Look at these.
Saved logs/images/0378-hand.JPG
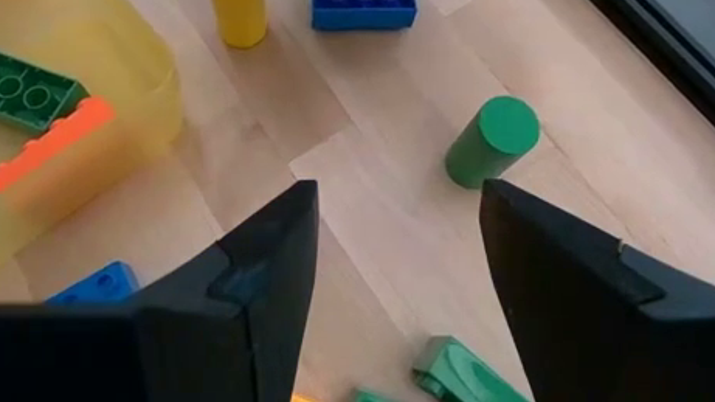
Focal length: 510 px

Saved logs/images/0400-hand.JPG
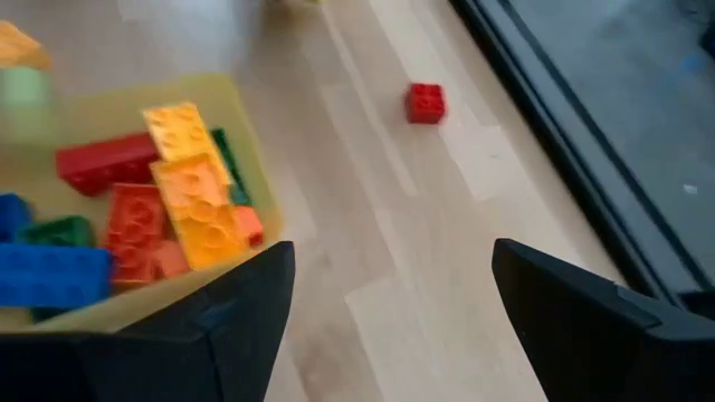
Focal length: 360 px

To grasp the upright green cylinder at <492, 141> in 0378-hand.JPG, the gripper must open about 0.029m.
